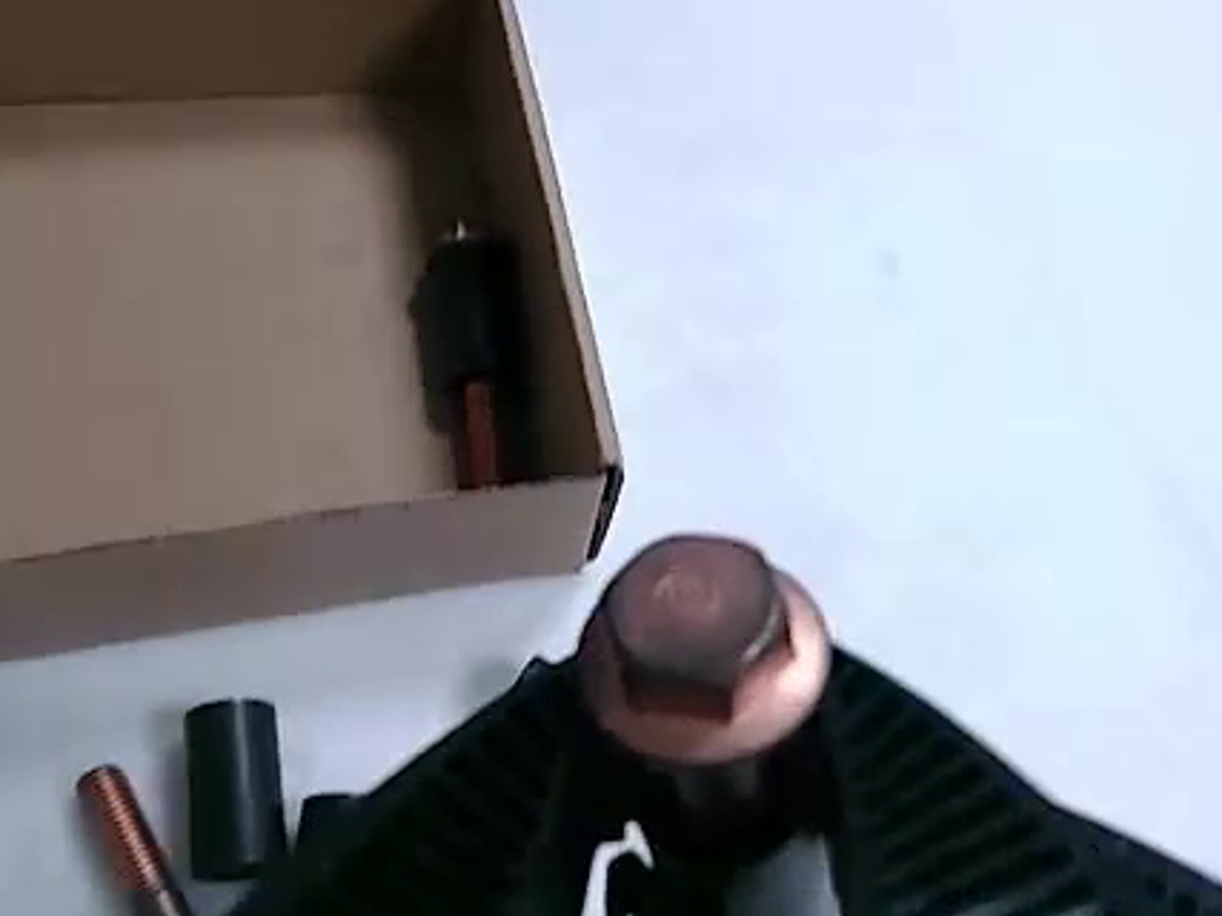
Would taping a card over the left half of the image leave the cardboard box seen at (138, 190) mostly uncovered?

No

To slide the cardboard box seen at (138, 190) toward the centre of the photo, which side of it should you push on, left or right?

Left

